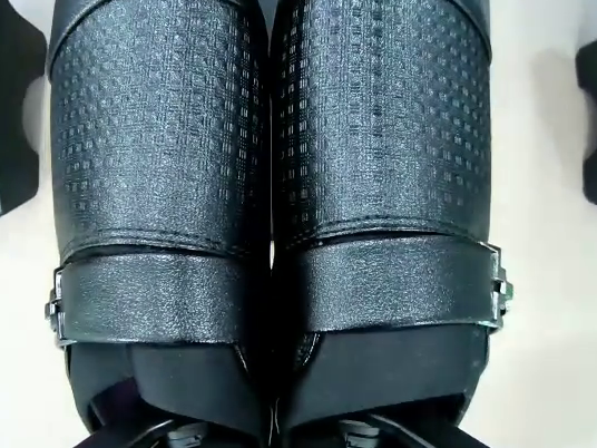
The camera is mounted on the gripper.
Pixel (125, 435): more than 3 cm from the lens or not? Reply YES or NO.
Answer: YES.
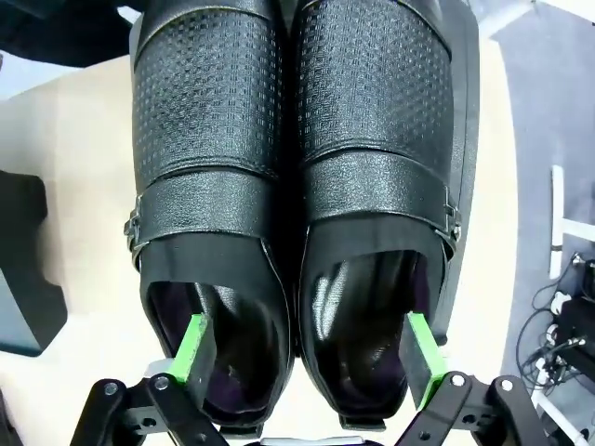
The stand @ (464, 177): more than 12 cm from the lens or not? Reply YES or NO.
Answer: YES.
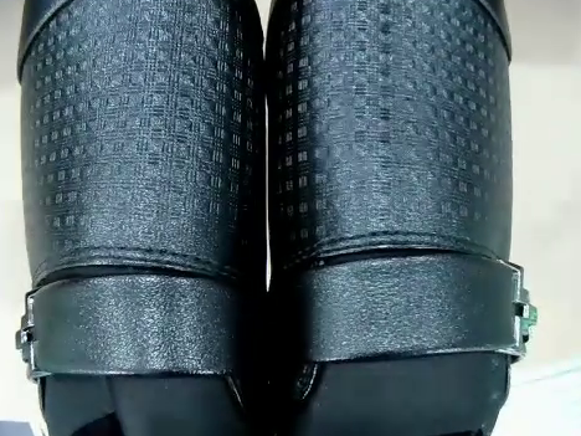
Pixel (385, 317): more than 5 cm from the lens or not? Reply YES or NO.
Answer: YES.
